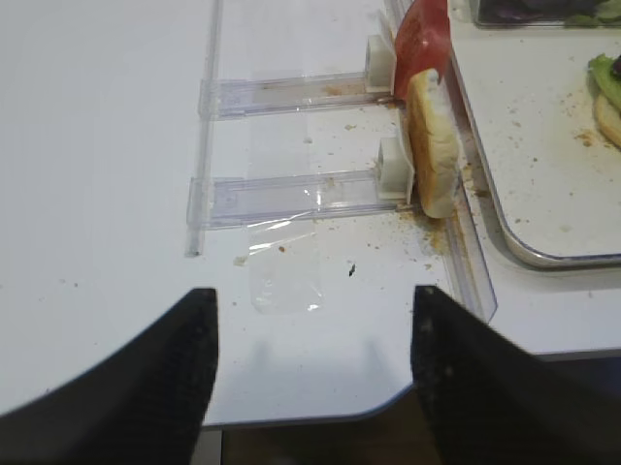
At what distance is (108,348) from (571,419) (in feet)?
0.901

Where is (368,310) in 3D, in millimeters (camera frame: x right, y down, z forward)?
(34, 60, 285)

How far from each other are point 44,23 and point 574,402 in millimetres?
537

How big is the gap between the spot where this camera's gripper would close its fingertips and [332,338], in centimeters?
16.3

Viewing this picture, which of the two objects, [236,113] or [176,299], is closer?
[176,299]

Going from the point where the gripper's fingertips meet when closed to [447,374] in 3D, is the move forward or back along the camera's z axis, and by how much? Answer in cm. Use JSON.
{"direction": "back", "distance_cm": 2.8}

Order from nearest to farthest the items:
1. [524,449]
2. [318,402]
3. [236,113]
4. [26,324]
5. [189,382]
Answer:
[524,449] < [189,382] < [318,402] < [26,324] < [236,113]

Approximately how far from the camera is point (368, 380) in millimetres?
264

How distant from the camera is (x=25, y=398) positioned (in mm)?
270

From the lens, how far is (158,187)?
345 mm

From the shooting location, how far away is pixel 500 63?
38.8 cm

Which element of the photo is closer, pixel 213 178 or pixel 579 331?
pixel 579 331

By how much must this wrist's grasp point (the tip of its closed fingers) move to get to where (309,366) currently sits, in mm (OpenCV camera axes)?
(-3, 60, 148)

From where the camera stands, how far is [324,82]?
39.4 centimetres

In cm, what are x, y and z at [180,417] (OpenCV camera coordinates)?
(-2.5, 3.9, 9.1)

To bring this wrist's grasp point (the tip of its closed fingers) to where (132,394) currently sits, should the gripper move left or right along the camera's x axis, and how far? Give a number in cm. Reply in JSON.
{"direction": "left", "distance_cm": 2.7}

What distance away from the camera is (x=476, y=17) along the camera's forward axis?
415mm

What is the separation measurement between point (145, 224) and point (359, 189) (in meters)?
0.150

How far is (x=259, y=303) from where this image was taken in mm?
292

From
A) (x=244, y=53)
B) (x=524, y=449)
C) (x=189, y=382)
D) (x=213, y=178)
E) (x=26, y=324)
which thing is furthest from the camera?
(x=244, y=53)

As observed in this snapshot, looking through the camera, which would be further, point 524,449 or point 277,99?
point 277,99

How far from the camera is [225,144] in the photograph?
0.363 meters

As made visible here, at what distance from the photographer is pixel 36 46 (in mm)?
445

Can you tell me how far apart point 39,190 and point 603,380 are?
1.281 feet

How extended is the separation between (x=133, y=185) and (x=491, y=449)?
12.66 inches

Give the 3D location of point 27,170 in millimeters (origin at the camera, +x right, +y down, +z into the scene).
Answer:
(-215, -31, 363)

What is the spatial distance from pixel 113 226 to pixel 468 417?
0.297 metres
